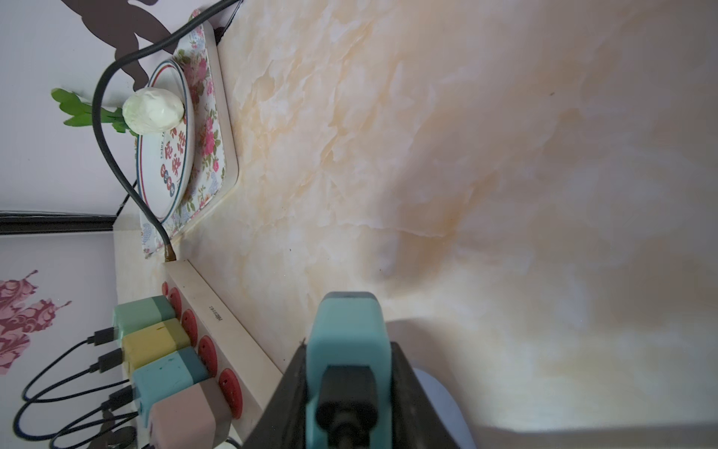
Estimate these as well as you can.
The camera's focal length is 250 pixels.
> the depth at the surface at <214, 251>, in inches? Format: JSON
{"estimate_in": 11.6}
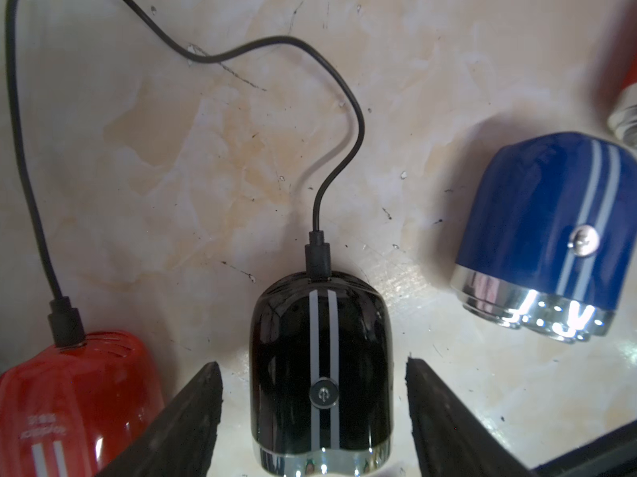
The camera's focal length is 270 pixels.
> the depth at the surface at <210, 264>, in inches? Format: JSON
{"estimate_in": 4.6}
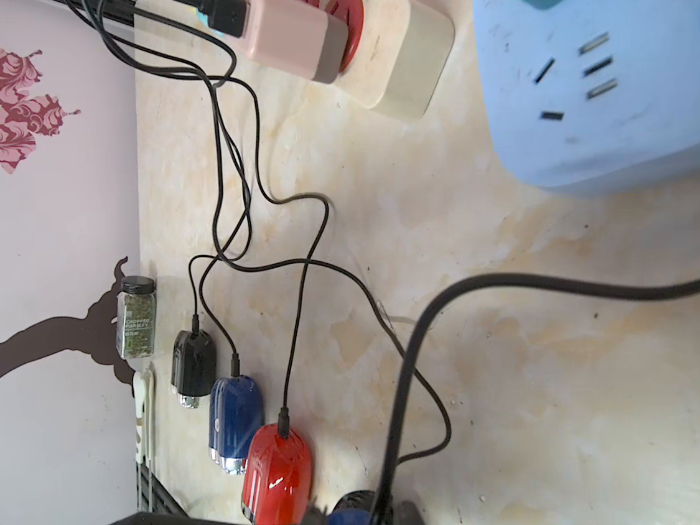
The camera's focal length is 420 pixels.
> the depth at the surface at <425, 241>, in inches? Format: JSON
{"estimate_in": 8.2}
